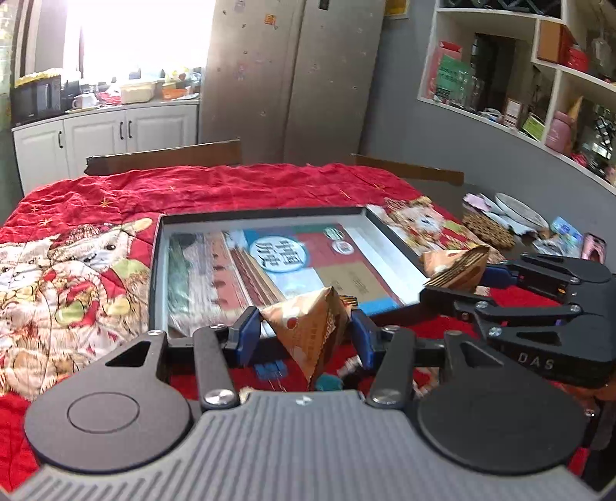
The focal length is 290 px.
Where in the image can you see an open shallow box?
[161, 239]

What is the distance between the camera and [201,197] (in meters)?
0.485

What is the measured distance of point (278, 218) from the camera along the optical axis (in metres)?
0.422

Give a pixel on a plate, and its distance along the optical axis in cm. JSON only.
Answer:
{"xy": [519, 212], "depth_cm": 71.6}

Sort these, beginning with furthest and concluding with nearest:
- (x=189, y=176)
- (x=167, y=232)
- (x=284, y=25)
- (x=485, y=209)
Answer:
(x=284, y=25)
(x=485, y=209)
(x=189, y=176)
(x=167, y=232)

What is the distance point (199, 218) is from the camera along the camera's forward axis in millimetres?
376

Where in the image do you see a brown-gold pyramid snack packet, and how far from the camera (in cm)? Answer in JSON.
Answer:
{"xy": [308, 331], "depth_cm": 13.0}

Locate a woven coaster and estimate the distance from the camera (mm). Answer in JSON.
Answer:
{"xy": [487, 227], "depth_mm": 620}

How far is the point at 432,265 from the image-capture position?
0.203 metres

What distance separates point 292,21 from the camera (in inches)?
43.40

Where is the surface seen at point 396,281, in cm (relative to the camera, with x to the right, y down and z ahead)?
(12.3, 4.8, 37.1)

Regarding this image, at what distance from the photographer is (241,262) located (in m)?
0.352

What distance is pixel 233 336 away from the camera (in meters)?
0.107

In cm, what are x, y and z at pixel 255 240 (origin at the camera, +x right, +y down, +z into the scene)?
(-6.9, -0.7, 39.5)

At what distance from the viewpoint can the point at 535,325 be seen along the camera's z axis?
114mm

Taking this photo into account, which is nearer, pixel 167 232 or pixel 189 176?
pixel 167 232

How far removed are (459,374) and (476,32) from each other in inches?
69.21

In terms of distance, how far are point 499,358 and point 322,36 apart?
1.585m

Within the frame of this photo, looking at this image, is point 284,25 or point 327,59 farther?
point 327,59

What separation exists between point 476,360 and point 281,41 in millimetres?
1511

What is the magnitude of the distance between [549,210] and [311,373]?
1021mm
